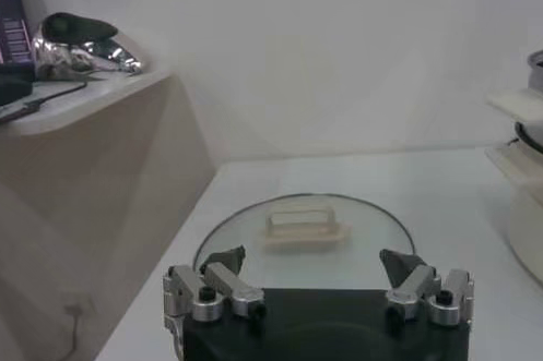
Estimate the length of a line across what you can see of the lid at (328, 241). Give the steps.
Actual size ≈ 28.6 cm
Edge pixels: (204, 241), (412, 241)
Size in pixels = 412 - 204 = 208 px
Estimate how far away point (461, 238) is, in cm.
46.4
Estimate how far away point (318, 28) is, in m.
0.65
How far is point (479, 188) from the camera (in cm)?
56.4
